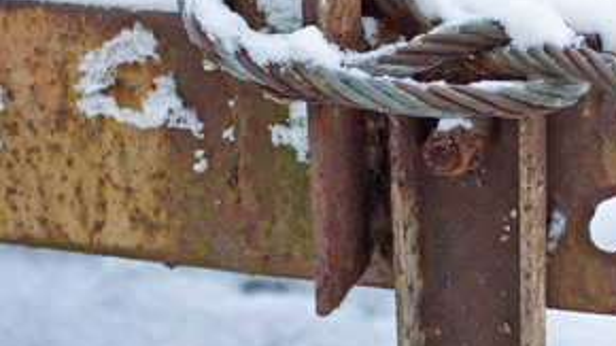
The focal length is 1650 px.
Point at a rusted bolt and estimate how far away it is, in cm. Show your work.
Location: (455, 147)
Edges: (425, 162), (487, 130)
Size in the image = sqrt((487 - 425)^2 + (162 - 130)^2) = 70 px
Real size ≈ 3.1 cm
Depth = focal length * real size / size in the image = 1650 * 3.1 / 70 = 73.1 cm
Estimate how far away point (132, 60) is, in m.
0.808
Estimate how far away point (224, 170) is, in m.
0.813
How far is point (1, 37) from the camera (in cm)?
82.6
